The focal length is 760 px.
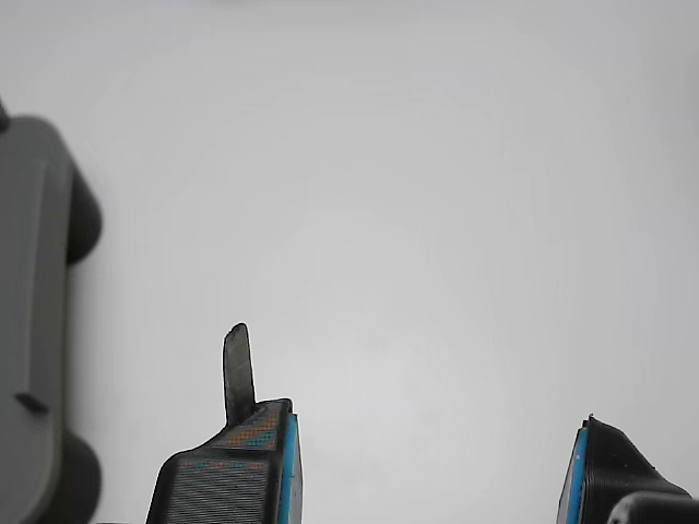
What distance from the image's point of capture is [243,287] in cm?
30.7

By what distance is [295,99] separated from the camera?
0.347 m

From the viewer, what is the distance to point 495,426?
0.282m

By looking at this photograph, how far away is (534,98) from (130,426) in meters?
0.237

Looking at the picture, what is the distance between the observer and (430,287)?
307mm

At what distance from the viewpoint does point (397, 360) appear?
11.55 inches

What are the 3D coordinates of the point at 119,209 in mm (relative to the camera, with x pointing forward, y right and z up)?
(325, -110, 32)

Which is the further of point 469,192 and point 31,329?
point 469,192

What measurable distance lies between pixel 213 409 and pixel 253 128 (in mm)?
133

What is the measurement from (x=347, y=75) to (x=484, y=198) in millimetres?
92

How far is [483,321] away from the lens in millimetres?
300

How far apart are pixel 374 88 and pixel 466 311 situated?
0.392 ft

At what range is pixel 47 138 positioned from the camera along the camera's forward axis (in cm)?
27.2

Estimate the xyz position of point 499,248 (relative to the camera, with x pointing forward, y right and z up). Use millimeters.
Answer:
(314, 58, 13)

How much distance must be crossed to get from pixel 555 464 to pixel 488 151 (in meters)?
0.144

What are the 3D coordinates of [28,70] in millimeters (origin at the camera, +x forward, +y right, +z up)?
(365, -186, 117)

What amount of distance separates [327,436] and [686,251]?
17.8 cm

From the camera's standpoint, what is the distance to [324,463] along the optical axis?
276 mm

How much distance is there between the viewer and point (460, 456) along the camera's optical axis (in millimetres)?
277

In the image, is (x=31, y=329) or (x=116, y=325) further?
(x=116, y=325)

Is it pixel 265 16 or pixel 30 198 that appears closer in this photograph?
pixel 30 198
